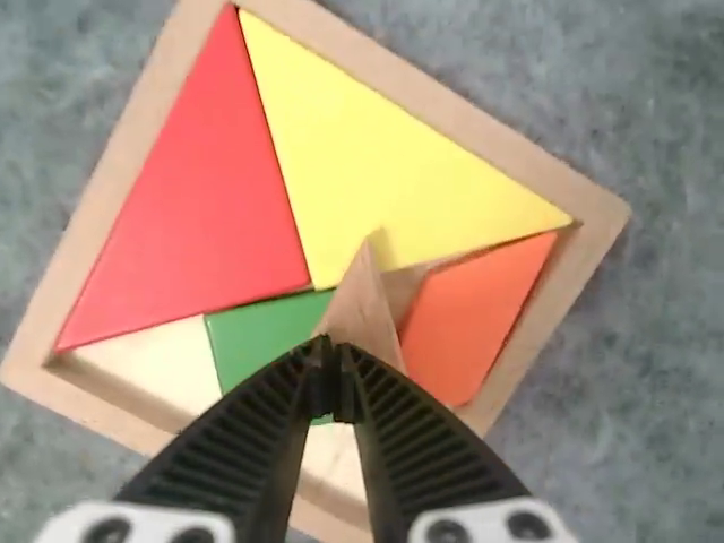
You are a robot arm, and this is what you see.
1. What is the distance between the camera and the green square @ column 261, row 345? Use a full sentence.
From the viewpoint of this photo, the green square @ column 261, row 345 is 0.131 meters away.
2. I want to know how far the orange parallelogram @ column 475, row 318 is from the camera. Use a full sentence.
The range from the camera to the orange parallelogram @ column 475, row 318 is 0.132 meters.
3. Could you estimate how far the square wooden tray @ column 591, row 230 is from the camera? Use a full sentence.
In camera coordinates, the square wooden tray @ column 591, row 230 has a depth of 0.130 meters.
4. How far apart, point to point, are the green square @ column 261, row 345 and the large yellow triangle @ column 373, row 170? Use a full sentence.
distance from the green square @ column 261, row 345 to the large yellow triangle @ column 373, row 170 is roughly 0.053 meters
